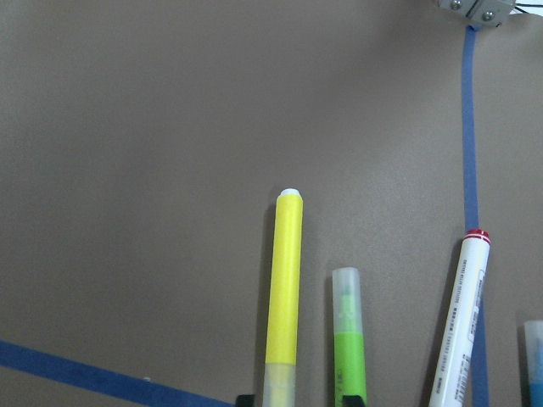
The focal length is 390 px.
distance camera to the surface at column 17, row 49: 26 cm
measured depth of the green pen at pixel column 349, row 347: 20 cm
the surface at column 112, row 134 depth: 24 cm
farther object (the surface at column 137, row 356 | the surface at column 394, row 323): The surface at column 394, row 323
less depth (the surface at column 327, row 199 vs the surface at column 5, row 231): The surface at column 5, row 231
the surface at column 193, row 259 depth: 22 cm
